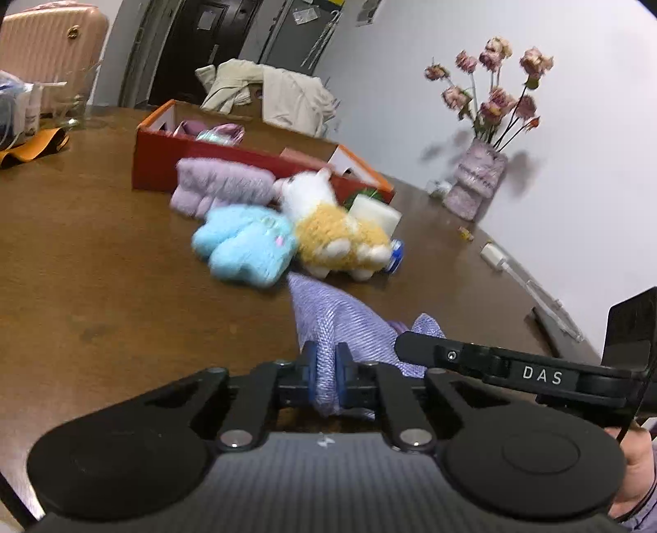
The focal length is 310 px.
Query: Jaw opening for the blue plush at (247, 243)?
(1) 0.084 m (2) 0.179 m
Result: 1
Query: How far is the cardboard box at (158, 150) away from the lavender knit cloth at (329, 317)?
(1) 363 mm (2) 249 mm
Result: 2
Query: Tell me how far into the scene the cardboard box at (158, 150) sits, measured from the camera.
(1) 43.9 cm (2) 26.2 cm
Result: 2
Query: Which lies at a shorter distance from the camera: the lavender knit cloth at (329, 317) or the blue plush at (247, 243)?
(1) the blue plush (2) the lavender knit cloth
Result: 2
